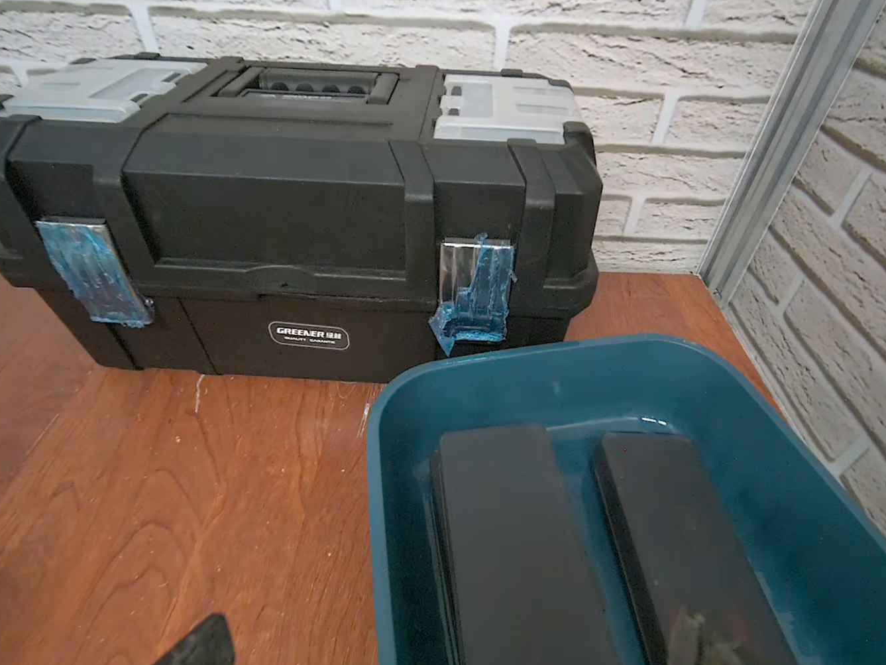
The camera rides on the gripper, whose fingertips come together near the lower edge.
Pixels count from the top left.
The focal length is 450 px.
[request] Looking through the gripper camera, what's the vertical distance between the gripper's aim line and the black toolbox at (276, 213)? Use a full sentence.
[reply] From the hand camera's perspective, the black toolbox at (276, 213) is offset from the gripper centerline by 5.5 centimetres up.
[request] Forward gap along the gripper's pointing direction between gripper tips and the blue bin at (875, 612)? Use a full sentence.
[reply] Ignoring sideways offset, the blue bin at (875, 612) is ahead of the fingertips along the approach axis by 9.5 centimetres.
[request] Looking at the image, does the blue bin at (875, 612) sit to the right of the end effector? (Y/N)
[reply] Y
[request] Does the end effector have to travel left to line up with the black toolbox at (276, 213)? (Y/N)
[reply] Y
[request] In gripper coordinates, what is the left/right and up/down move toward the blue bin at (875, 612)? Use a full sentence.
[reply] Aligning the claw with the blue bin at (875, 612) in the end effector's frame takes 21.4 centimetres right and 11.2 centimetres down.
